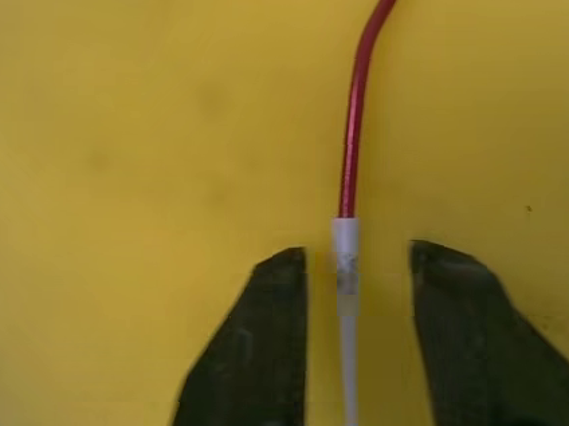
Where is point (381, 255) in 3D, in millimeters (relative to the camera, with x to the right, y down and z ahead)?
(18, 8, 99)

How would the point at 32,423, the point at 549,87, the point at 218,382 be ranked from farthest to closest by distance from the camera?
the point at 32,423
the point at 549,87
the point at 218,382

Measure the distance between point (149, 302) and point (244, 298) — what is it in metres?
0.036

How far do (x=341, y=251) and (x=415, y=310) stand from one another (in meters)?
0.019

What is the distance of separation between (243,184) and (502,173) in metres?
0.049

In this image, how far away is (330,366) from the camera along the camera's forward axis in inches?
3.84

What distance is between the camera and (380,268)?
0.323 feet

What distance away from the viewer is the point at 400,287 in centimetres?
9.8

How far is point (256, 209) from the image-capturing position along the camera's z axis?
4.10 inches

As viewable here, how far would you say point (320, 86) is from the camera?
10.0 centimetres

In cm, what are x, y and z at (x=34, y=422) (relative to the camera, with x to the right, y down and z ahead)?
(-5.4, 4.5, 11.5)

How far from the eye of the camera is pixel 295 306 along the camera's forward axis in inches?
3.06

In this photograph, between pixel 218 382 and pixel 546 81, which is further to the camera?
pixel 546 81

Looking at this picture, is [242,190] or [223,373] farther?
[242,190]

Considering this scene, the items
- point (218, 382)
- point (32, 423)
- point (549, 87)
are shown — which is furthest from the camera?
point (32, 423)

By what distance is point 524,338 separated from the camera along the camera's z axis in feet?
0.226

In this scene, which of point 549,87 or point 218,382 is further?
point 549,87

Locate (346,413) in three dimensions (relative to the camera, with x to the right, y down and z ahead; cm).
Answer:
(1.1, 3.5, 9.2)

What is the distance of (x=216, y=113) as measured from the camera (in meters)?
0.106

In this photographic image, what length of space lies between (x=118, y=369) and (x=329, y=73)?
0.242 ft

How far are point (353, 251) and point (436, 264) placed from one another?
0.058 ft

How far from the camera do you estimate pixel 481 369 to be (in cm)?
6.6
